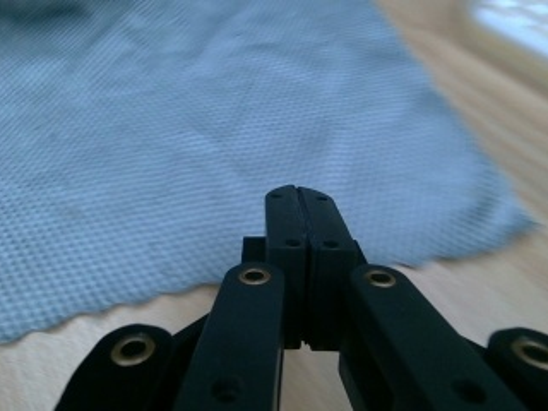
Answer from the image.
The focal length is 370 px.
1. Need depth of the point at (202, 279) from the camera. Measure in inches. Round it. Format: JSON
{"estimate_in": 5}
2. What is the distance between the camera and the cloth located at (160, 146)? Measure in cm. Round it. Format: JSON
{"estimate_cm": 17}
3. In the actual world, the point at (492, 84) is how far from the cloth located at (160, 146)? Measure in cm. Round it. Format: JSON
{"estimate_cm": 17}
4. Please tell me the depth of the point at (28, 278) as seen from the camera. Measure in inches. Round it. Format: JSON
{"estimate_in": 5}
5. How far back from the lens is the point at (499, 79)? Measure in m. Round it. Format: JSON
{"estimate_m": 0.19}
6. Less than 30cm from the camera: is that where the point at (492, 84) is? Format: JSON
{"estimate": true}
